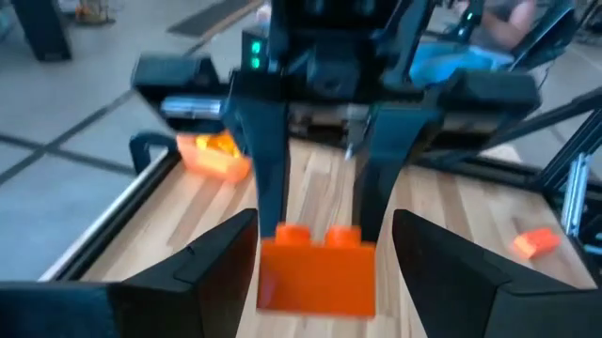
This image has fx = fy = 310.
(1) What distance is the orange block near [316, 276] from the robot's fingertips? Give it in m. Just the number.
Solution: 0.025
